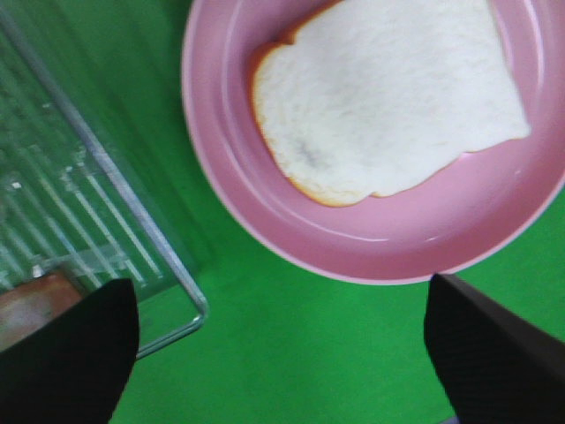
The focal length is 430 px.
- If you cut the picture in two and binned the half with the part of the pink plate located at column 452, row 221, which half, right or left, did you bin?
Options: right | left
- right
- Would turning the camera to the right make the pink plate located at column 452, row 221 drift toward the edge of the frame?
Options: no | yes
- no
